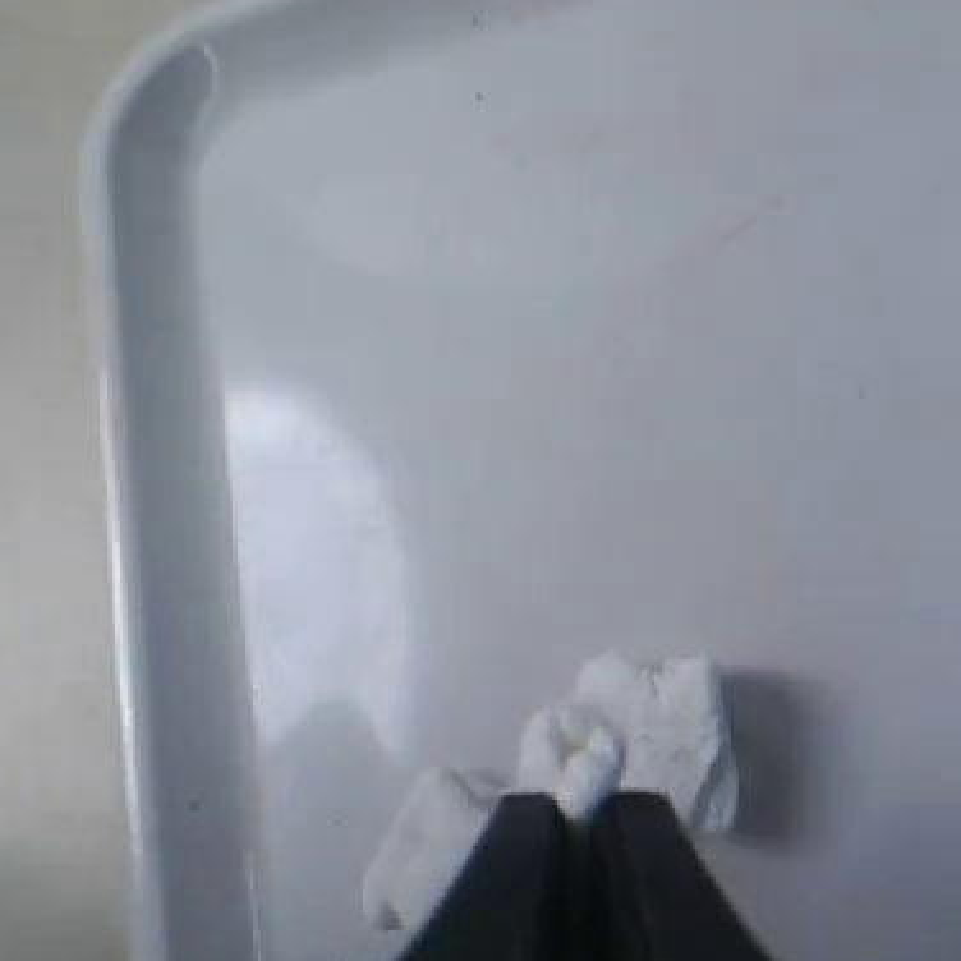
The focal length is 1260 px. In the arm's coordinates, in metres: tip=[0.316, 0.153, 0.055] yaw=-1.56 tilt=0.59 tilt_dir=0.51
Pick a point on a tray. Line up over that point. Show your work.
Tray: at (903, 353)
Spot straight below the gripper: (720, 835)
Error right in the image ≈ 0.028 m
Error up in the image ≈ 0.075 m
Image right, in the arm's axes = (cos(yaw), sin(yaw)) = (cos(-1.56), sin(-1.56)) = (0.011, -1.000)
Image up, in the arm's axes = (-sin(yaw), cos(yaw)) = (1.000, 0.011)
Move = error right * image right + error up * image up = 0.028 * (0.011, -1.000) + 0.075 * (1.000, 0.011) = (0.075, -0.027) m
New position = tip + move = (0.316, 0.153) + (0.075, -0.027) = (0.391, 0.126) m
Distance to move = sqrt(0.075^2 + (-0.027)^2) = 0.080 m
Lined up before the move (within 0.02 m)? 0.080 >= 0.02, so no
